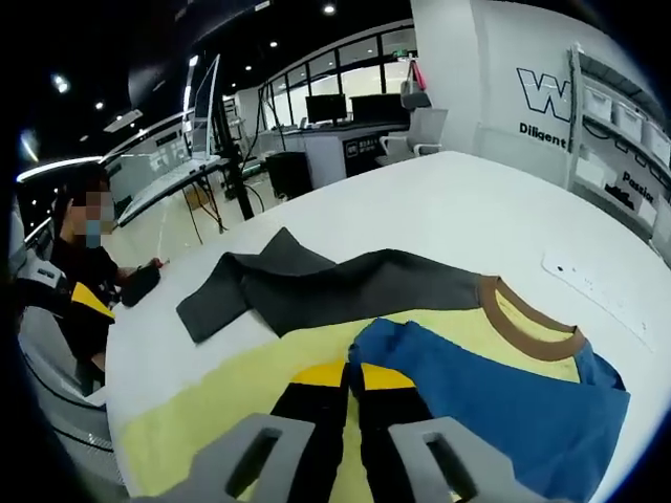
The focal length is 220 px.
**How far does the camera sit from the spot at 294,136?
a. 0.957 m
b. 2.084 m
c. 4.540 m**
b

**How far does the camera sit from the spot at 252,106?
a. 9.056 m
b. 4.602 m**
b

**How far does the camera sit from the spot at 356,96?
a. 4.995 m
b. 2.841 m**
b

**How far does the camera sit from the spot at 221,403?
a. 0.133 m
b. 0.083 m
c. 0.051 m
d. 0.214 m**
a

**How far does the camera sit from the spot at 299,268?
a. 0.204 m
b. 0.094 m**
a

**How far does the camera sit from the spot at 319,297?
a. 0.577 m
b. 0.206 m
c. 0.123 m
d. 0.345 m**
b

